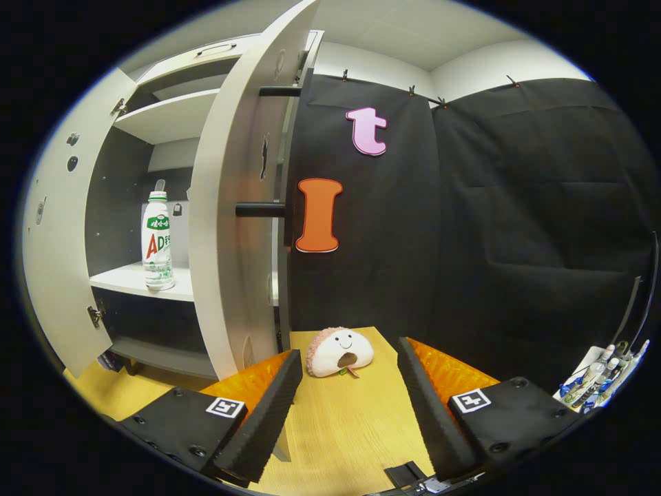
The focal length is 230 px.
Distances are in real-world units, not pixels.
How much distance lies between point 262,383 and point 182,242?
2.165ft

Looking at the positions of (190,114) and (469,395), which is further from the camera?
(190,114)

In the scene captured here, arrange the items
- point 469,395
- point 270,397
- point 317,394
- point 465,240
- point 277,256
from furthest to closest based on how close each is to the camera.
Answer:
point 465,240
point 317,394
point 277,256
point 270,397
point 469,395

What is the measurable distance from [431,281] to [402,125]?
2.963 feet

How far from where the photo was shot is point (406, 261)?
0.927 m

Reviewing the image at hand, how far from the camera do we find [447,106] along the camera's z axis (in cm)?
88.0

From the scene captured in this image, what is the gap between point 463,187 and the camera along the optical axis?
85.3 centimetres

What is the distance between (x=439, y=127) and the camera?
36.67 inches

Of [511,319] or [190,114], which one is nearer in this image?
[190,114]

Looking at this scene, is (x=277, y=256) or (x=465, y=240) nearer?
(x=277, y=256)

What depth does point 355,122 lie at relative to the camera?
857 millimetres

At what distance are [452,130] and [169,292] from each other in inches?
53.08

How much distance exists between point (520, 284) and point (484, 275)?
0.575 feet

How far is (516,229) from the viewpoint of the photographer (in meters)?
0.633

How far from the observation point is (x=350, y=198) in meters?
0.866

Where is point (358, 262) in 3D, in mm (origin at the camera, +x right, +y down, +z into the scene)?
(114, 65, 886)

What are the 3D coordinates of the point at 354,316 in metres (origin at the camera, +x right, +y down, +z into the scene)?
(0.104, 0.335, 0.899)

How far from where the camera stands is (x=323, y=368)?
0.524m

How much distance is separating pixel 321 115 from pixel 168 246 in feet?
2.860

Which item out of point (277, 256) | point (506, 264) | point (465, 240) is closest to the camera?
point (277, 256)

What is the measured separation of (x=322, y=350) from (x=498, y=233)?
831 millimetres

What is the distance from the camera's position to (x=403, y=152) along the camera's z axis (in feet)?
2.985

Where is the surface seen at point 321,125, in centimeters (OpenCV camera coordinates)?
(-4.5, -61.1, 82.6)
